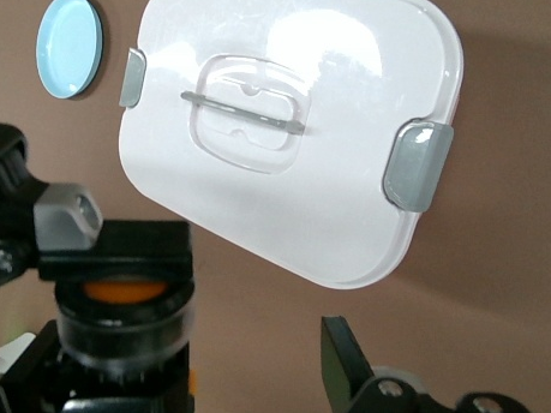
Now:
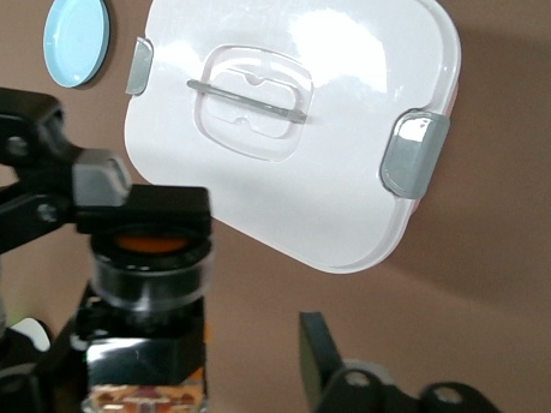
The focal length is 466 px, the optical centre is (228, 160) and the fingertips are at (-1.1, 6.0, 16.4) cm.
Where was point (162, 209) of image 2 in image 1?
[136, 251]
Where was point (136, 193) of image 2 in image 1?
[107, 233]
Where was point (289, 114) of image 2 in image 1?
[287, 125]
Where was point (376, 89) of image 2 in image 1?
[376, 98]
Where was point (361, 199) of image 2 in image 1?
[364, 212]
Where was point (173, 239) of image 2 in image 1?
[150, 284]
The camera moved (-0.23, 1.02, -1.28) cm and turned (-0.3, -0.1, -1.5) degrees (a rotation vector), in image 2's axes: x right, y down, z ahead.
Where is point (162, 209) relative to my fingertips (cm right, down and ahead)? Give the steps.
Same point in image 1: (136, 251)
Lens distortion: small
With the camera's turn undone = (136, 251) rotated by (0.3, 0.1, 1.5) degrees = (135, 246)
Disparity in y = 246 − 209 = 37 px
Pixels from centre = 246 − 160 = 86 px
Depth = (focal length × move down − pixels from centre × move ahead) ÷ disparity = (466 × 1.02 − 86 × (-1.28)) ÷ 37 = (475.32 − (-110.08)) ÷ 37 = 585.4 ÷ 37 = 15.8 cm
Right of the camera = (x − centre x) × depth ÷ focal length = (162 − 228) × 15.8 ÷ 466 = -2.2 cm
Down from the camera = (y − centre y) × depth ÷ focal length = (209 − 160) × 15.8 ÷ 466 = 1.7 cm
Offset = (right, down, depth) − fingertips = (-2.2, 1.7, 15.8) − (-1.1, 6.0, 16.4) = (-1.1, -4.3, -0.6) cm
Is that point where the fingertips would close? no
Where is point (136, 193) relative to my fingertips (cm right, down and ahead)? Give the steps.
Same point in image 1: (107, 233)
Lens distortion: small
With the camera's turn undone = (107, 233) rotated by (0.3, 0.1, 1.5) degrees = (106, 227)
Disparity in y = 227 − 193 = 34 px
Pixels from centre = 227 − 160 = 67 px
Depth = (focal length × move down − pixels from centre × move ahead) ÷ disparity = (466 × 1.02 − 67 × (-1.28)) ÷ 34 = (475.32 − (-85.76)) ÷ 34 = 561.08 ÷ 34 = 16.5 cm
Right of the camera = (x − centre x) × depth ÷ focal length = (136 − 228) × 16.5 ÷ 466 = -3.3 cm
Down from the camera = (y − centre y) × depth ÷ focal length = (193 − 160) × 16.5 ÷ 466 = 1.2 cm
Offset = (right, down, depth) − fingertips = (-3.3, 1.2, 16.5) − (-1.1, 6.0, 16.4) = (-2.2, -4.8, 0.1) cm
Is that point where the fingertips would close? no
